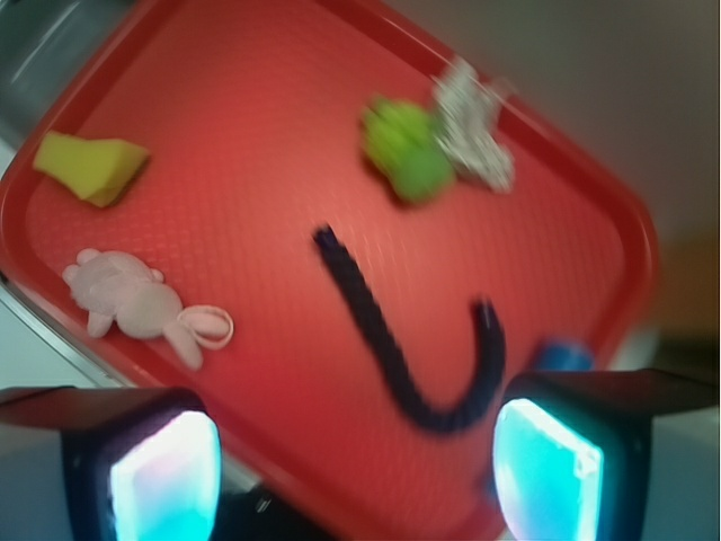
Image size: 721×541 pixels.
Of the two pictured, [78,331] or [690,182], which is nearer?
[78,331]

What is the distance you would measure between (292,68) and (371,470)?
0.291 m

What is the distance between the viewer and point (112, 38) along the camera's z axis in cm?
24.7

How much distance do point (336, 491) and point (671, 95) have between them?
0.421m

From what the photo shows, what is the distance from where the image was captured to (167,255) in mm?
251

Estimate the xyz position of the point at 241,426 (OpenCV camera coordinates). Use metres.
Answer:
(-0.067, 0.101, 0.245)

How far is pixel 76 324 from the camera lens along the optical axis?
22.9 centimetres

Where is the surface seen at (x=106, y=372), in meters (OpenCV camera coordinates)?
(-0.157, 0.064, 0.238)

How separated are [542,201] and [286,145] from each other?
193 mm

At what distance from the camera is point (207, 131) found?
0.850 ft

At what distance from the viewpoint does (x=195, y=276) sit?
25.2cm

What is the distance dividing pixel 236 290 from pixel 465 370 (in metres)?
0.169

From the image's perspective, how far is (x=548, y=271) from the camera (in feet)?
0.884

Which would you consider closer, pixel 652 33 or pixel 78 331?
pixel 78 331

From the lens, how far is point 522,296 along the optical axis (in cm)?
26.6

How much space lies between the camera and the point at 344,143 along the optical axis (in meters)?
0.265

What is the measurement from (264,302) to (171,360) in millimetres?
72

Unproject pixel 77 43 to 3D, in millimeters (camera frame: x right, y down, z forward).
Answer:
(-202, -177, 258)

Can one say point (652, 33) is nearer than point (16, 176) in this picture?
No

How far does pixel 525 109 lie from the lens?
0.270 meters

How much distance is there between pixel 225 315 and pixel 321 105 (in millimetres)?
162
